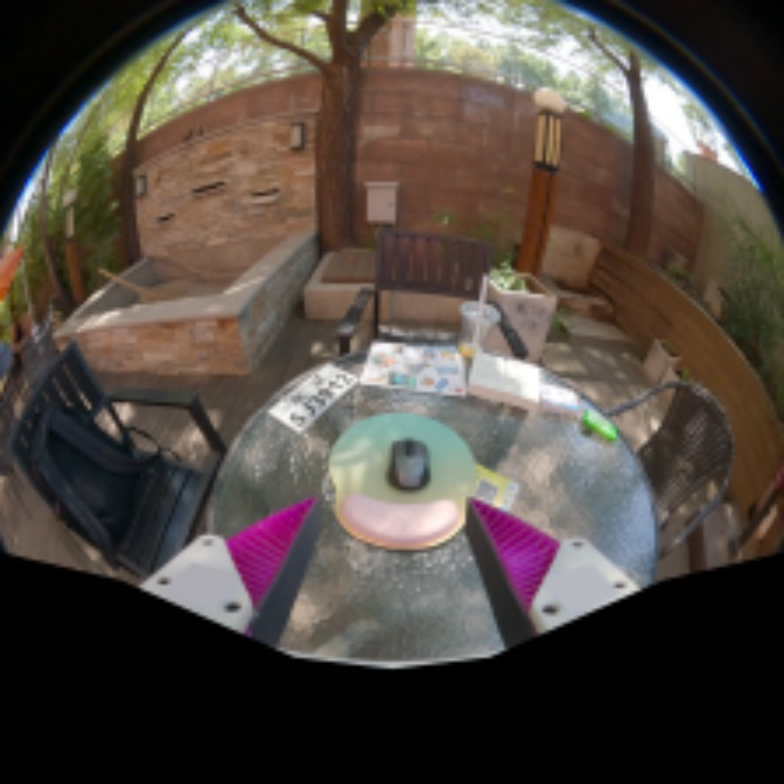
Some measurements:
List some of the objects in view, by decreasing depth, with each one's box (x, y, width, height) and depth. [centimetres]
1. lamp post: [514, 88, 53, 188]; 202.0 cm
2. black chair: [336, 228, 192, 132]; 120.8 cm
3. sticker sheet: [360, 343, 106, 53]; 65.8 cm
4. clear plastic cup: [458, 301, 42, 56]; 63.8 cm
5. white box: [469, 350, 73, 60]; 60.0 cm
6. green marker: [581, 410, 35, 31]; 54.2 cm
7. black computer mouse: [388, 438, 42, 52]; 42.4 cm
8. green mouse pad: [329, 413, 147, 137]; 38.6 cm

